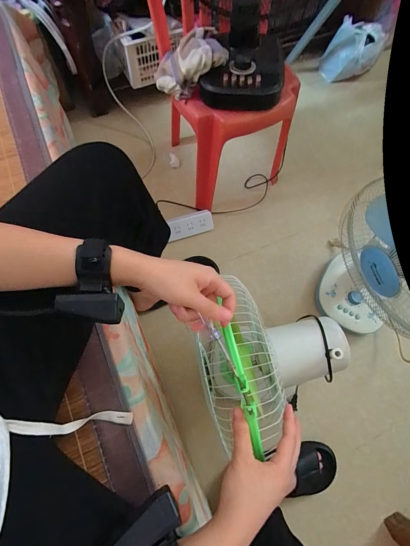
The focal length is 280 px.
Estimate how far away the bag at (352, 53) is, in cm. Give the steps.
Edge pixels: (370, 22), (335, 82)
Physical size ≈ 28.3 cm
Size in pixels = sqrt((370 - 335)^2 + (82 - 22)^2) = 69 px
Depth = focal length * physical size / size in pixels = 280 * 28.3 / 69 = 114.8 cm
